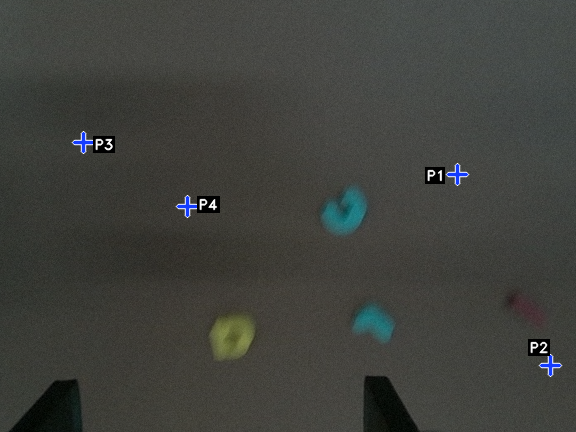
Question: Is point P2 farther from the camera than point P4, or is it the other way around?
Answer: Point P2.

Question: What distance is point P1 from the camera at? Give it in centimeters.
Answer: 29.8cm.

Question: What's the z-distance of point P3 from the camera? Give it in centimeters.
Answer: 27.8cm.

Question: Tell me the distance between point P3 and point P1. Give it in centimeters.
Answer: 22.7cm.

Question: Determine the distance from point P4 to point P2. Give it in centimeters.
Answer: 27.6cm.

